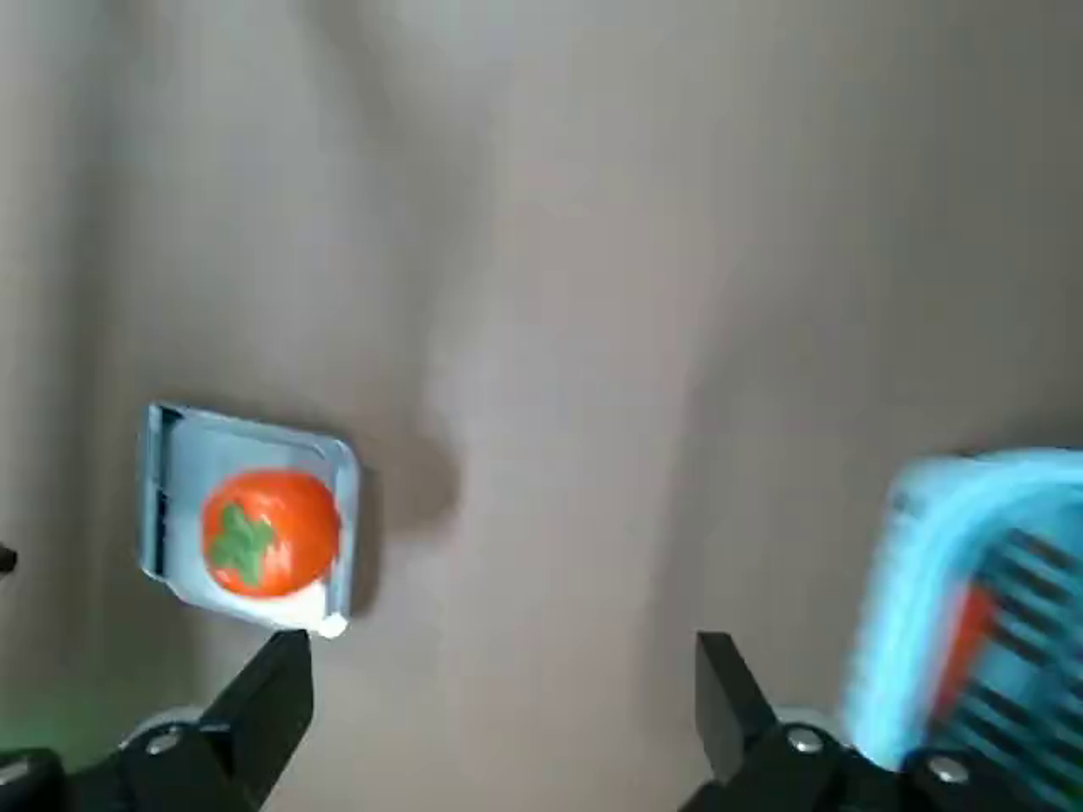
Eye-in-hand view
### I need the width of the tomato at column 273, row 525.
around 8.0 centimetres

### Camera distance of the tomato at column 273, row 525?
around 37.8 centimetres

